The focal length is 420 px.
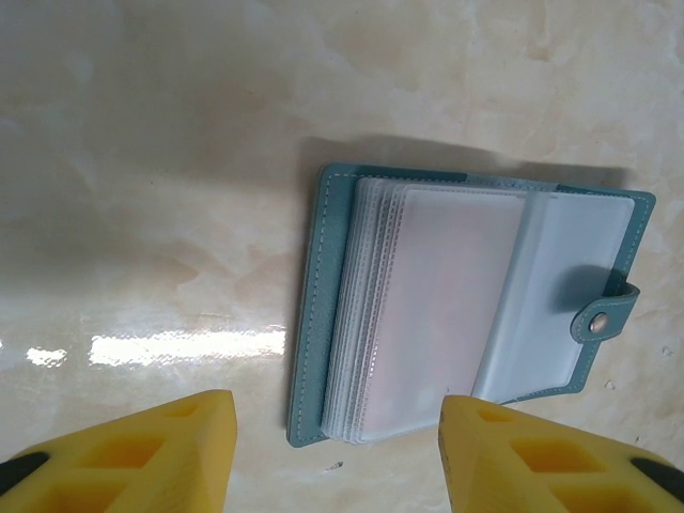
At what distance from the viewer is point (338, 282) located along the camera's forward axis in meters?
0.138

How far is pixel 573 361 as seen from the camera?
0.201 metres

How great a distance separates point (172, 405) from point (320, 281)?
6.4 cm

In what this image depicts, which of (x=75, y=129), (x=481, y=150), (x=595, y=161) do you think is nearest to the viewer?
(x=75, y=129)

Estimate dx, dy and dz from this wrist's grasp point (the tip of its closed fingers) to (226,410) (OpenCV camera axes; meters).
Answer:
(-0.023, -0.003, -0.007)

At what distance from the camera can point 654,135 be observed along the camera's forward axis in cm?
19.0

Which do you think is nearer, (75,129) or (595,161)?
(75,129)

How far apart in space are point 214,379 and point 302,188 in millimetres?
70

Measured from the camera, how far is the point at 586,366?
207mm

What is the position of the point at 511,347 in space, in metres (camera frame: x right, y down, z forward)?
(0.074, 0.037, 0.176)

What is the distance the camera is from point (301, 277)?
14.0 centimetres

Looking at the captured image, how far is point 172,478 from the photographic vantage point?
61 millimetres

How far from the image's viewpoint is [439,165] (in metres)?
0.148

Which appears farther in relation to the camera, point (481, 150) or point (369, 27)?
point (481, 150)

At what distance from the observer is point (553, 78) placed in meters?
0.156

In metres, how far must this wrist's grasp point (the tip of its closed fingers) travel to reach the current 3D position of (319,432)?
0.070

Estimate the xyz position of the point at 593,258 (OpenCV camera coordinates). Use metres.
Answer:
(0.111, -0.001, 0.180)

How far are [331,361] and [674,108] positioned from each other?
19.3cm

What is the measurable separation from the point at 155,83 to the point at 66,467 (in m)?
0.087

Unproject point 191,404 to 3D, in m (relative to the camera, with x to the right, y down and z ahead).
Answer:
(-0.028, 0.029, 0.083)

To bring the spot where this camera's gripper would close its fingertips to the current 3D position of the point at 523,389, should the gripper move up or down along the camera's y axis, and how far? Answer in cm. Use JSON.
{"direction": "down", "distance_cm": 2.5}

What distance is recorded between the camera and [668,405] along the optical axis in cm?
29.2

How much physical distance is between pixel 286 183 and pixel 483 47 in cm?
8.1

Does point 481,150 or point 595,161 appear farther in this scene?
point 595,161

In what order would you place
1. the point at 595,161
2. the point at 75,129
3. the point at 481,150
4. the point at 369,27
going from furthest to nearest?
the point at 595,161 → the point at 481,150 → the point at 369,27 → the point at 75,129

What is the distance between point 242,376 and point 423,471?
114mm

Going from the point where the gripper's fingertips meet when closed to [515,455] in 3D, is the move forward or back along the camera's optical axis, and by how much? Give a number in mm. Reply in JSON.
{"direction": "back", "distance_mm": 29}
